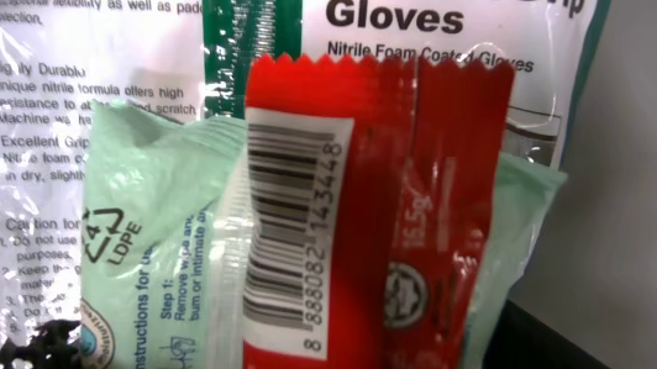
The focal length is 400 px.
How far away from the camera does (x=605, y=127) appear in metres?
0.119

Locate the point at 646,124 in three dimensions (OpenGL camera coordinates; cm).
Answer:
(9.3, 1.8, -11.8)

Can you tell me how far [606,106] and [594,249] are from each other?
4.4 cm

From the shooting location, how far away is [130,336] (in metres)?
0.070

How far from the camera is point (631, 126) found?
0.387 ft

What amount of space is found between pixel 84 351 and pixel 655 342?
0.159 metres

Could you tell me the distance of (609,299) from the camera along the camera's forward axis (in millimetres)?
126

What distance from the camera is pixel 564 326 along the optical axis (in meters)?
0.128

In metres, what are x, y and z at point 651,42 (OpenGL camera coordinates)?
(0.092, 0.040, -0.114)

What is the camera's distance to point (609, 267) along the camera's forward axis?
0.410ft

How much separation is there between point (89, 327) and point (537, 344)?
0.262 ft

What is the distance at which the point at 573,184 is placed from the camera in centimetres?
12.2

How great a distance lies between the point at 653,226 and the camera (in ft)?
0.401

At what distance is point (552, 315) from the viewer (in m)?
0.128

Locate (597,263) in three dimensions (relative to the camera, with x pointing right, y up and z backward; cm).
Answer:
(8.4, -2.5, -12.5)
